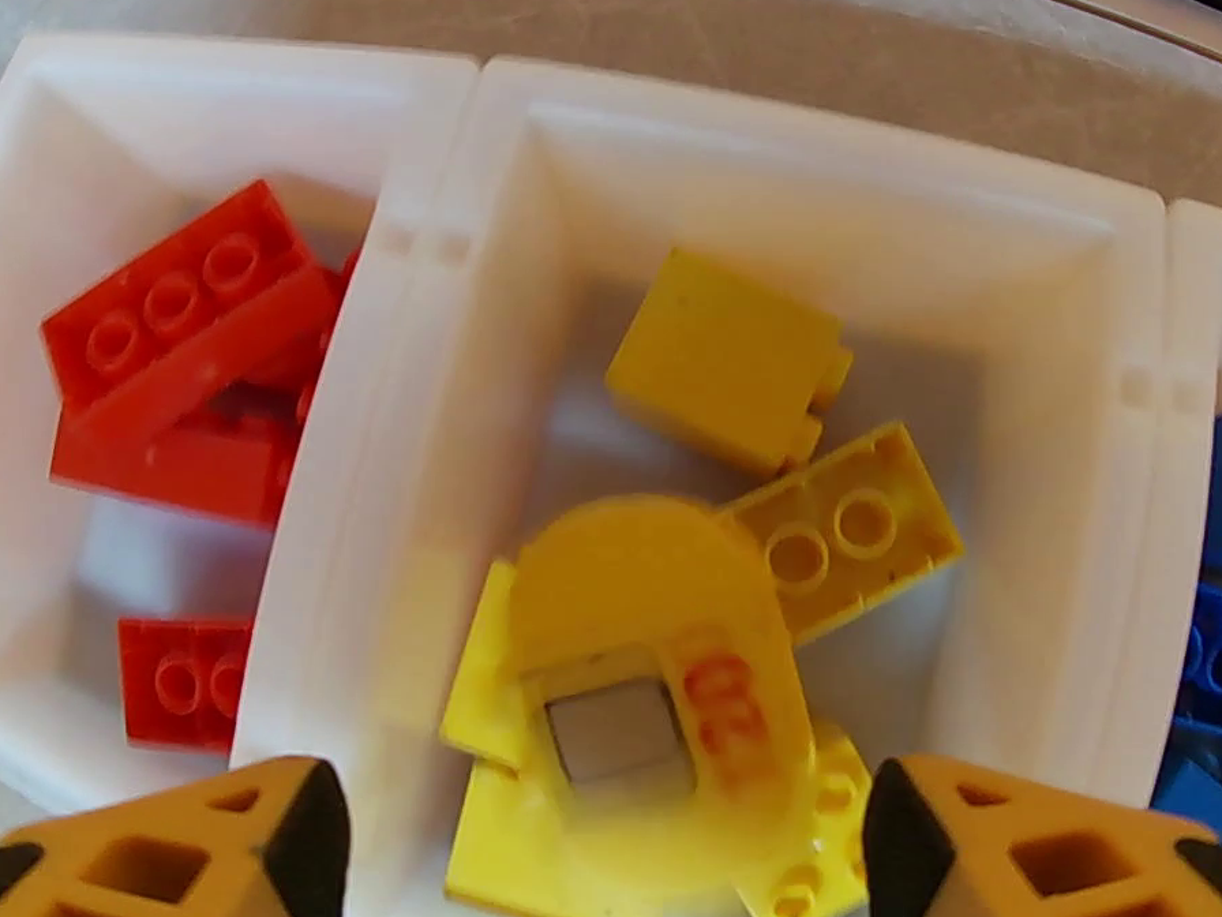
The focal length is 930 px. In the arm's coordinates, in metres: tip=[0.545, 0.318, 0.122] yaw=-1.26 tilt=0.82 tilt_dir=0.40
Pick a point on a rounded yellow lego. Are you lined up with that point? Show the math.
Rounded yellow lego: at (645, 639)
Going straight down, the gripper lands at: (624, 738)
Offset right in the picture ~ 0.003 m
Offset up in the picture ~ 0.016 m
Picture right, in the arm's axes = (cos(yaw), sin(yaw)) = (cos(-1.26), sin(-1.26)) = (0.306, -0.952)
Picture up, in the arm's axes = (-sin(yaw), cos(yaw)) = (0.952, 0.306)
Move = offset right * picture right + offset up * picture up = 0.003 * (0.306, -0.952) + 0.016 * (0.952, 0.306) = (0.016, 0.002) m
Target = tip + move = (0.545, 0.318) + (0.016, 0.002) = (0.561, 0.320) m
Length of the move = sqrt(0.016**2 + 0.002**2) = 0.016 m
Lined up (within 0.02 m)? 0.016 < 0.02, so yes
